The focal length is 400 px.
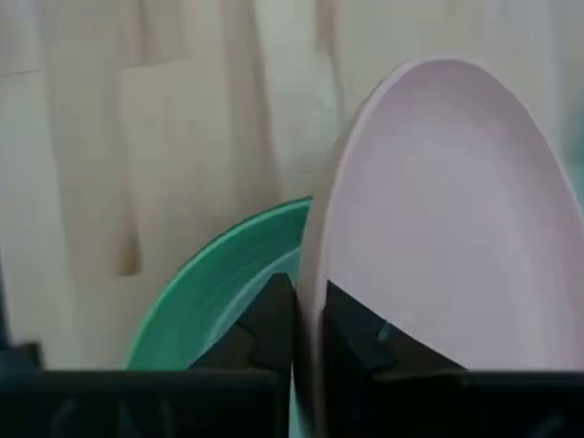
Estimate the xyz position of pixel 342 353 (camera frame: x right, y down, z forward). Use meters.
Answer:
(0.009, 0.024, 0.071)

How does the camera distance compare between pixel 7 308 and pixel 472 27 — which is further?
pixel 472 27

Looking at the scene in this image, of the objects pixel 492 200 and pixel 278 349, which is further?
pixel 492 200

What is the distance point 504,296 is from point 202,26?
226mm

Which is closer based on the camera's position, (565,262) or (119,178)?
(565,262)

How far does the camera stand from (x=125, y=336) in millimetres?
249

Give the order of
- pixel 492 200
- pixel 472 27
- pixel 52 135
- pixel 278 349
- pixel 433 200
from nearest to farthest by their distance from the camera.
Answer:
pixel 278 349
pixel 433 200
pixel 492 200
pixel 52 135
pixel 472 27

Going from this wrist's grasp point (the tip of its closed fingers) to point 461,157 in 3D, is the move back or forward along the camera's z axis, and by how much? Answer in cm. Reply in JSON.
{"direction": "forward", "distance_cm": 5.9}

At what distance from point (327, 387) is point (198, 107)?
0.686 ft

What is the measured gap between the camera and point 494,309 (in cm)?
17.5

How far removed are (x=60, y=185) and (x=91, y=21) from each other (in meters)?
0.106

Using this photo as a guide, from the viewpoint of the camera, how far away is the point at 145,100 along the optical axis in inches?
9.61

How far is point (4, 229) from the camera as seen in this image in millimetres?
237

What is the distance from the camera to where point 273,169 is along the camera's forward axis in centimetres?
25.5

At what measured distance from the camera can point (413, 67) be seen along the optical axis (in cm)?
13.5

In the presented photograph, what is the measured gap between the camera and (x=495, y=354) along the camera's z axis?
0.560 ft

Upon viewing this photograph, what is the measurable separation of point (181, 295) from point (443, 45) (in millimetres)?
227

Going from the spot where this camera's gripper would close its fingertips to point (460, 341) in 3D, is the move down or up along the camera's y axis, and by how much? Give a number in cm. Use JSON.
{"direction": "down", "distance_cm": 2.9}

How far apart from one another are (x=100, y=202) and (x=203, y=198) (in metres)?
0.067

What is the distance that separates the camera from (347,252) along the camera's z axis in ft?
0.413

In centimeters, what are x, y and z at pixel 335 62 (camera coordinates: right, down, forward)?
(2.7, -10.1, 25.7)

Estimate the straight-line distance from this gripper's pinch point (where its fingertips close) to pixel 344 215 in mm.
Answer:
30

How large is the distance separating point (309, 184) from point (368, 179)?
0.125 m

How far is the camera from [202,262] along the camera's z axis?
200 millimetres

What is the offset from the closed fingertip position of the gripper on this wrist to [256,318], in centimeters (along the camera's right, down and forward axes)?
(-0.8, 0.0, -3.3)

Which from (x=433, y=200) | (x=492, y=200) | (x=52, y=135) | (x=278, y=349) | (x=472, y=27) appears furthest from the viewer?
(x=472, y=27)

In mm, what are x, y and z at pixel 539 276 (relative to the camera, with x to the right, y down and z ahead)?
(114, 27, 192)
